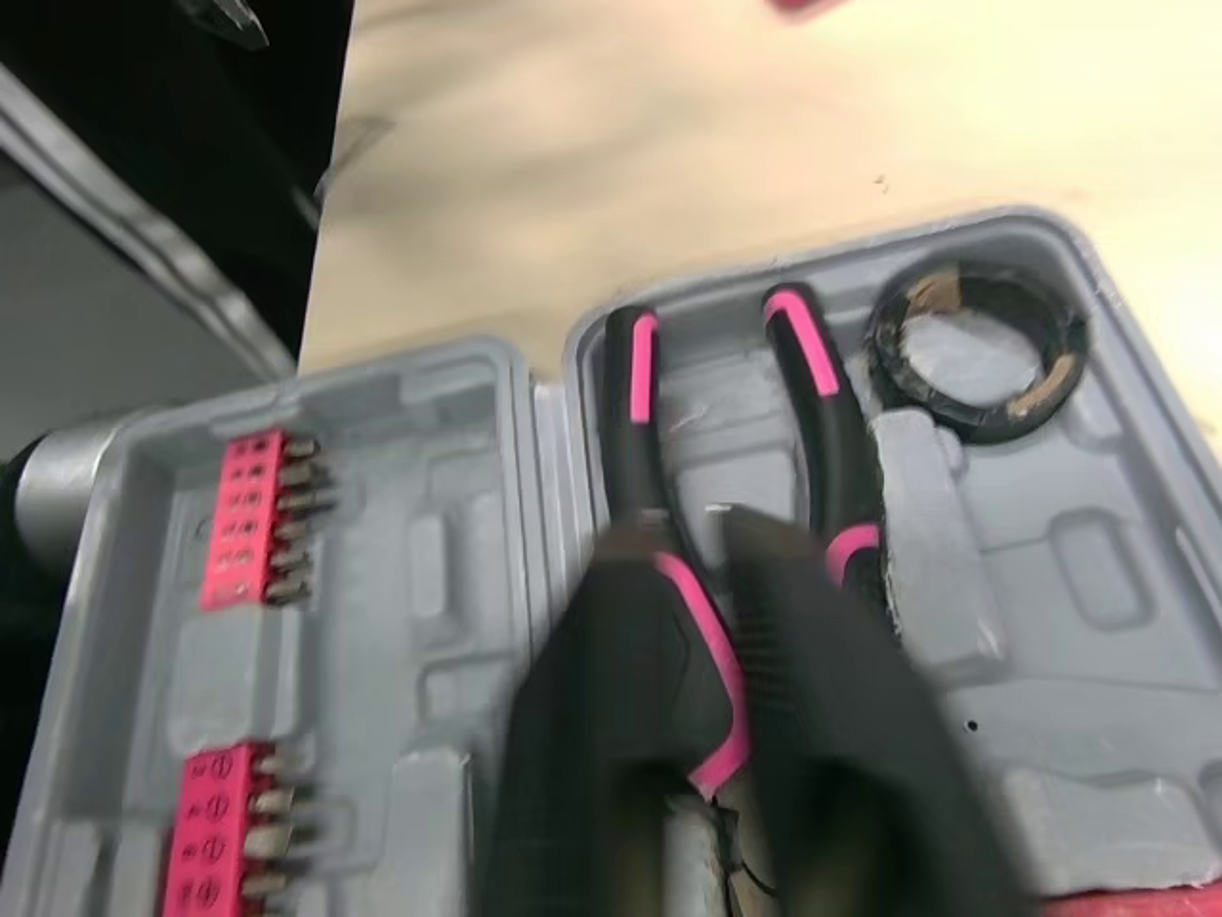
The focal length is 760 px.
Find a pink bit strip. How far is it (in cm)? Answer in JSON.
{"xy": [787, 300], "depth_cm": 17.2}
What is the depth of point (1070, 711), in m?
0.134
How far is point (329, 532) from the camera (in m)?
0.188
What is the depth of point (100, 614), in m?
0.181
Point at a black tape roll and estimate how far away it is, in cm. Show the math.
Position in the image: (944, 287)
Opposite edges: (879, 304), (1070, 391)
Span in pixels = sqrt((1070 - 879)^2 + (391 - 304)^2) = 210 px
Physical span ≈ 4.4 cm
Depth = focal length * physical span / span in pixels = 760 * 4.4 / 210 = 15.9 cm
